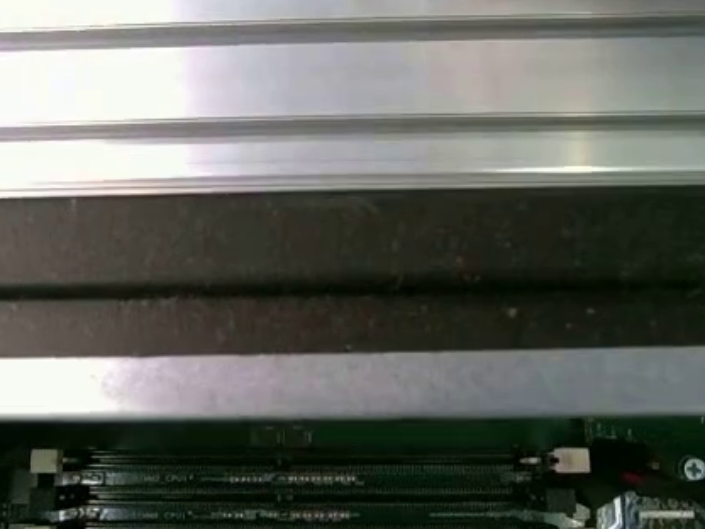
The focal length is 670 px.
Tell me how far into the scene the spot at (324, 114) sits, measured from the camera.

9.8 inches

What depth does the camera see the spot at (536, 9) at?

10.4 inches

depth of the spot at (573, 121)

10.0 inches

